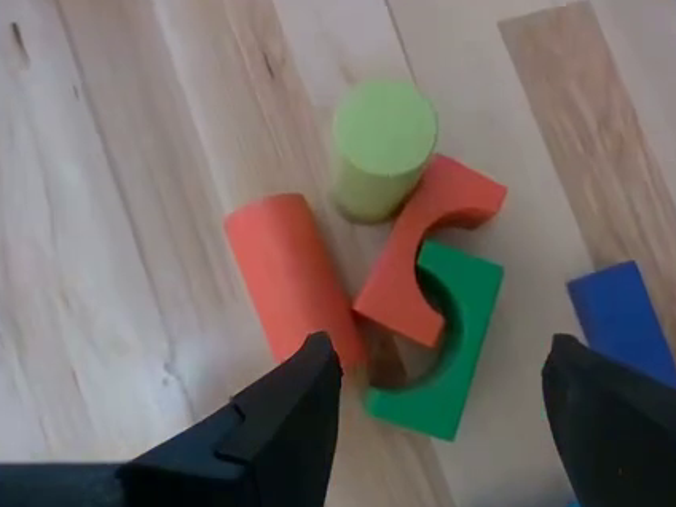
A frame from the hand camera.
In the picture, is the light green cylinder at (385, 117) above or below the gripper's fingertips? The light green cylinder at (385, 117) appears above the gripper's fingertips in the picture.
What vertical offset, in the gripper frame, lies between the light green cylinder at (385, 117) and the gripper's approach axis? Roughly 1.8 inches up.
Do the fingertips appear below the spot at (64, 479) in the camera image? No.
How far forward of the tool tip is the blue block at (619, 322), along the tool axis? Roughly 3.1 inches ahead of the tips.
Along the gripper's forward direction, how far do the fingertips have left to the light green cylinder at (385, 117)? 2.1 inches in the pointing direction.
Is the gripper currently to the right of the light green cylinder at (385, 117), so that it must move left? yes
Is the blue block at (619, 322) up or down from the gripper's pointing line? You'd move down.
